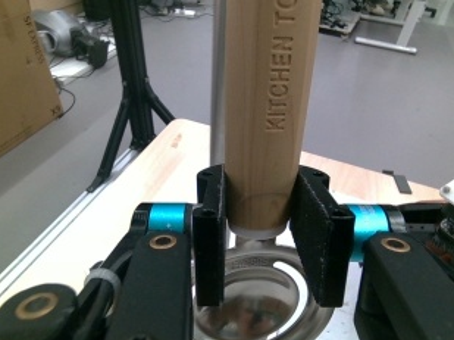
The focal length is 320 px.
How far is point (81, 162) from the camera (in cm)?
140.5
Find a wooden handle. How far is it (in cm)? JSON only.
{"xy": [271, 25], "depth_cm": 8.0}
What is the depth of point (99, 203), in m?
0.493
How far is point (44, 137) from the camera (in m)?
1.521
